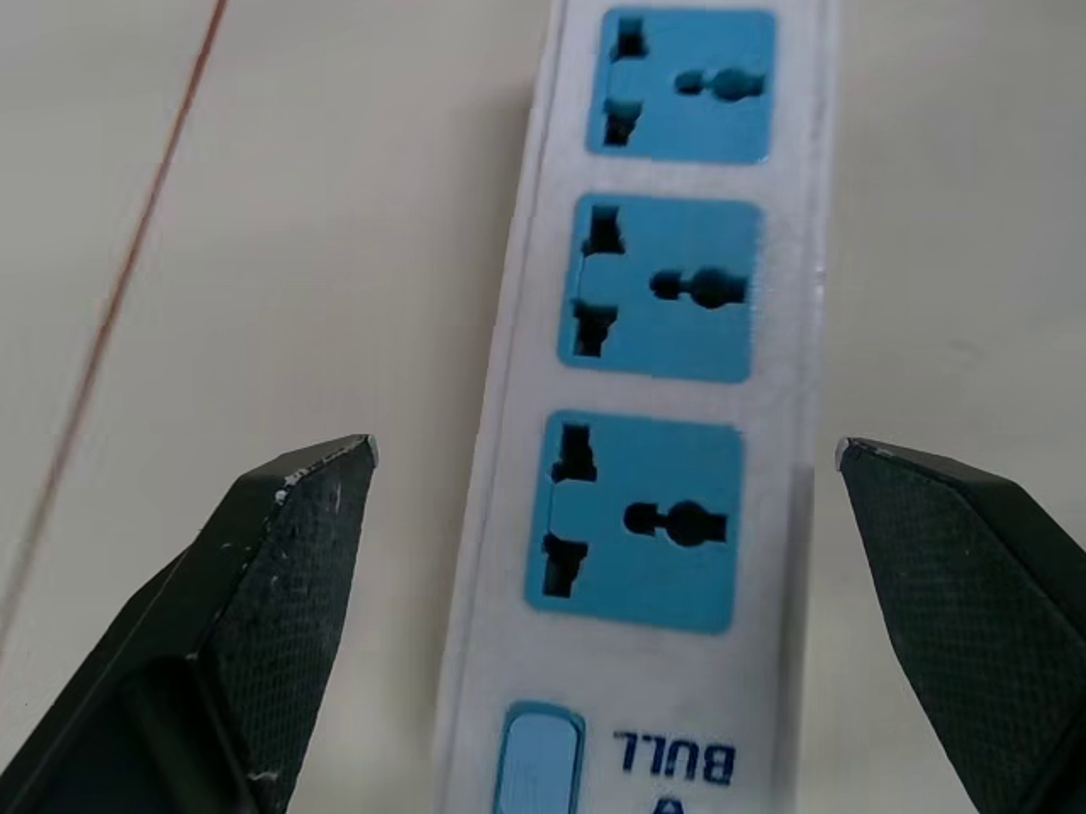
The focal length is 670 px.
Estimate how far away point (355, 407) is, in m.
0.14
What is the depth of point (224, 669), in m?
0.06
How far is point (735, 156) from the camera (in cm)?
10.5
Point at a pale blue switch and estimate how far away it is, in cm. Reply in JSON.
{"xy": [540, 750], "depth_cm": 8.9}
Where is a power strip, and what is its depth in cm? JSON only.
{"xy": [623, 652], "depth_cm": 9.0}
